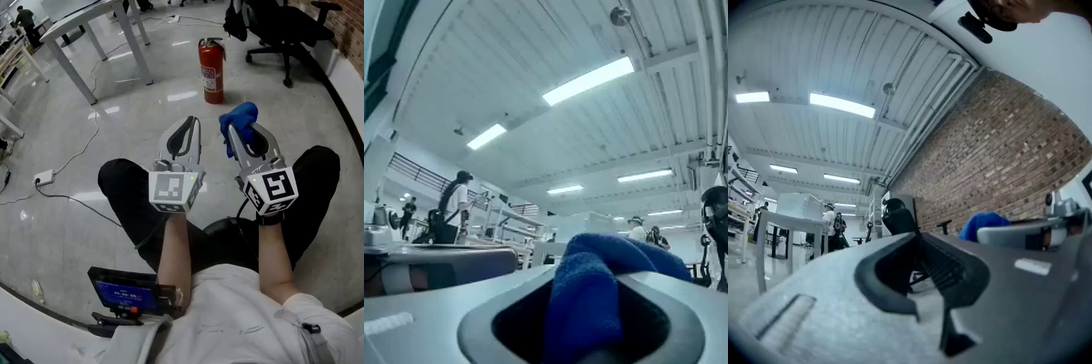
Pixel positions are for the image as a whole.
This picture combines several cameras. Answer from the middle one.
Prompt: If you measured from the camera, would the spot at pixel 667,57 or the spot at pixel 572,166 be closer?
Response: spot at pixel 667,57

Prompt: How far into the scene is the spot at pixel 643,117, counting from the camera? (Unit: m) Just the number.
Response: 2.66

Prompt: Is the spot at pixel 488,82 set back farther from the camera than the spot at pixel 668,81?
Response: yes

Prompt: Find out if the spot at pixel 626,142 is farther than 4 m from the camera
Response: no

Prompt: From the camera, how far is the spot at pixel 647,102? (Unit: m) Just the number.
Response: 2.38

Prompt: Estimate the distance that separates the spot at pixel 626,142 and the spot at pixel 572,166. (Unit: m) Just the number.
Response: 1.63

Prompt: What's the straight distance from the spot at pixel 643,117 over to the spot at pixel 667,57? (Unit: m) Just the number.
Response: 1.20

